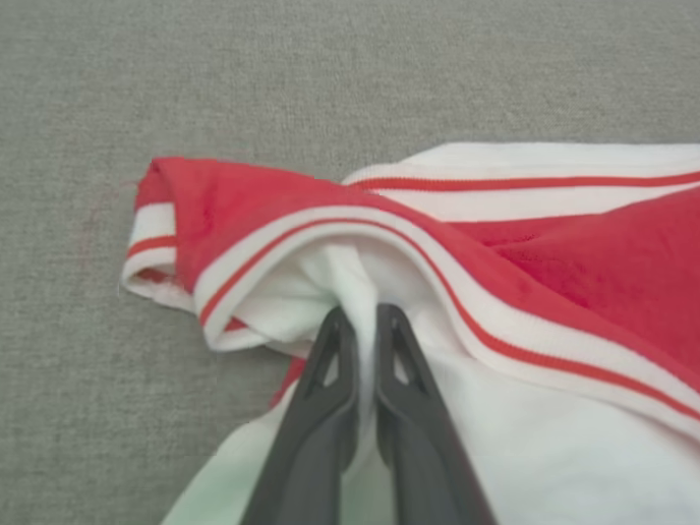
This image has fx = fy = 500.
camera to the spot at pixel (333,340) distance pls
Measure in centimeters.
9.3 centimeters, roughly.
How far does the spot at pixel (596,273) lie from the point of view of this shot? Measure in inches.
Close to 4.5 inches.
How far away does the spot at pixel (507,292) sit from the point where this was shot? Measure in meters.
Its depth is about 0.105 meters.
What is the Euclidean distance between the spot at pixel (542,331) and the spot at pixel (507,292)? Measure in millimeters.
Around 11 millimeters.
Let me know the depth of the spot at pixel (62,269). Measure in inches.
Close to 5.3 inches.
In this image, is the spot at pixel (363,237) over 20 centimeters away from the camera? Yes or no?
no
